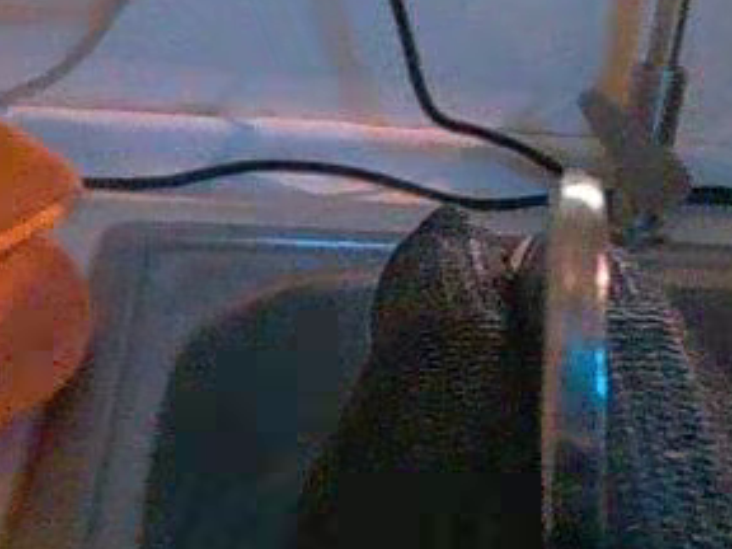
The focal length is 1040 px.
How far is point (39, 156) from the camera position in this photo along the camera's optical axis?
36.4cm

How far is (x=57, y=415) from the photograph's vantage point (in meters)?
0.324

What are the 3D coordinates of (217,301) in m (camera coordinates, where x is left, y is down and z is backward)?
(0.058, 0.010, -0.412)

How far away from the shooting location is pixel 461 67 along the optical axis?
0.508 meters

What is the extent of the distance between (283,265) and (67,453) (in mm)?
156

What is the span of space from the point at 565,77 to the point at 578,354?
474 millimetres

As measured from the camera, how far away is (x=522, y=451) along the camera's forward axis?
2.57 inches

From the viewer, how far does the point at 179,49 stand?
494 mm

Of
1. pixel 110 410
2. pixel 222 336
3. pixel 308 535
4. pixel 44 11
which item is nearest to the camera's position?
pixel 308 535

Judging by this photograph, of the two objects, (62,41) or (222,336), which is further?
(62,41)

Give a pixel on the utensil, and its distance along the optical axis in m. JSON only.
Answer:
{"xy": [573, 341], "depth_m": 0.065}

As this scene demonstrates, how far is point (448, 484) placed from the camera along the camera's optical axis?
6.3 cm

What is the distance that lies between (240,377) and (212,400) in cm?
1.9

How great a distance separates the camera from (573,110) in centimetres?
52.6

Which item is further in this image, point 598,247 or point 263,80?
point 263,80

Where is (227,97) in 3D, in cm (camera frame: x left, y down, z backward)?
(6.8, -8.8, -51.0)

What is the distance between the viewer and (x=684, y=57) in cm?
53.5

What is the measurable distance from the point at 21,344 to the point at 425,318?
0.949 feet
